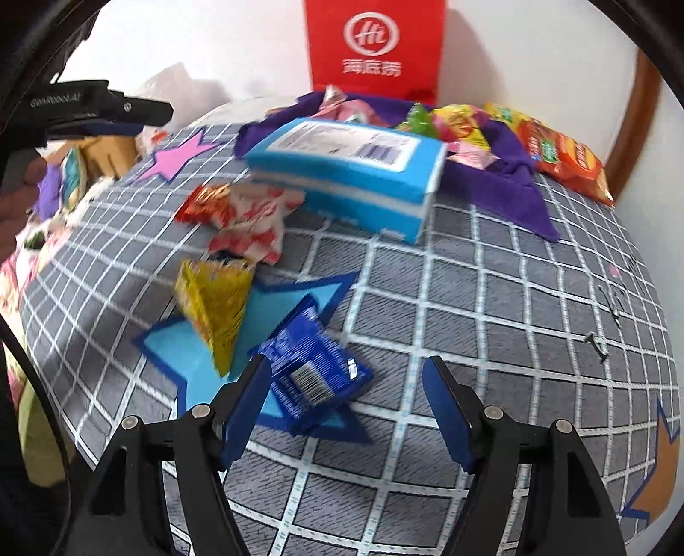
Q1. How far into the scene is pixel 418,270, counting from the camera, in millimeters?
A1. 183 mm.

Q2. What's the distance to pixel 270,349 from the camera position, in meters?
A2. 0.134 m.

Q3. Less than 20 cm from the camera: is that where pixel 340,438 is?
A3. Yep.

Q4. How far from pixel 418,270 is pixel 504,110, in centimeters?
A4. 40.9 cm.

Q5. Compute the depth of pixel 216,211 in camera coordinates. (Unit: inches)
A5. 8.2 in.

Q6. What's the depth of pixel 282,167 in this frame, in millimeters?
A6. 187 mm.

